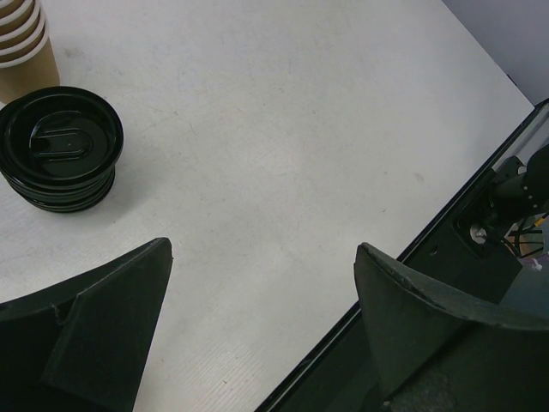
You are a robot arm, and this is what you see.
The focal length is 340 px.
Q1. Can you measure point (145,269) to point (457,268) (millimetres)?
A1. 460

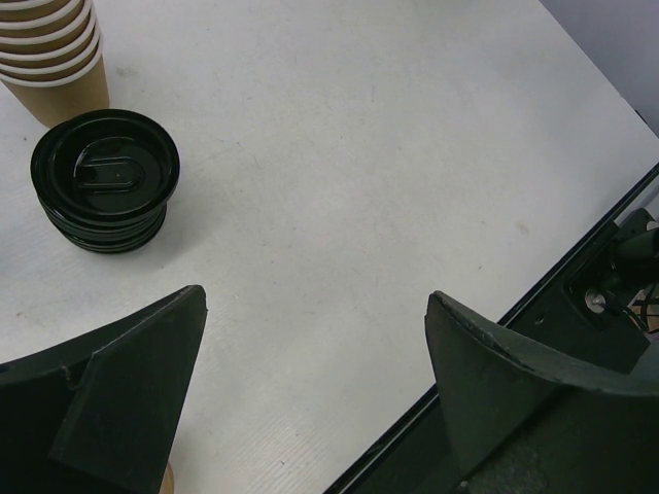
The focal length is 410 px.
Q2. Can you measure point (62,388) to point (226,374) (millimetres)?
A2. 293

